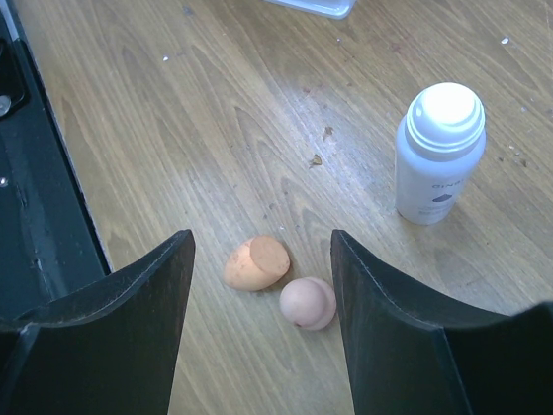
(1) Hey, quick question: would the peach egg-shaped sponge @ (257, 264) be too wide for the gripper if the fingers open to 7 cm? (yes/no)
Solution: no
(2) With the camera as the reference point, is the peach egg-shaped sponge @ (257, 264) farther or closer than the white bottle @ (439, 147)?
Solution: farther
(3) To drag the peach egg-shaped sponge @ (257, 264) across to the white bottle @ (439, 147), does it go up or down in the image?
Solution: up
(4) in this photo, which way does the white bottle @ (439, 147) have to slide to end up at the peach egg-shaped sponge @ (257, 264): right or left?
Solution: left
